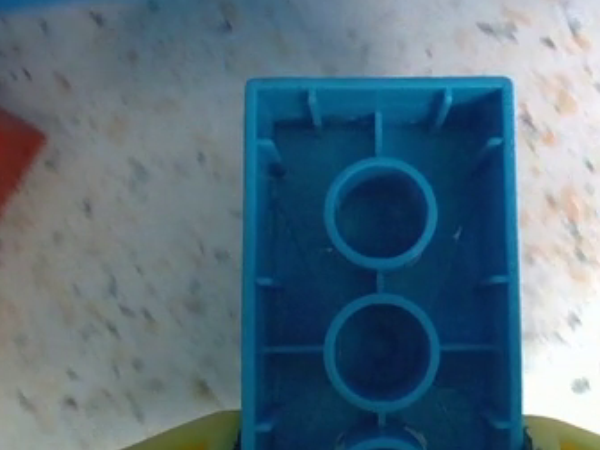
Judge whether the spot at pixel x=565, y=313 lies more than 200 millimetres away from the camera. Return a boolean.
False

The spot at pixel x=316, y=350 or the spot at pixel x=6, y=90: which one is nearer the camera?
spot at pixel x=316, y=350

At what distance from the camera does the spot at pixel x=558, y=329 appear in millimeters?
123

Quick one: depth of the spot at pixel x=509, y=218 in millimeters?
80

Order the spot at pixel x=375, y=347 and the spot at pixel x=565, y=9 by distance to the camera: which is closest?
spot at pixel x=375, y=347

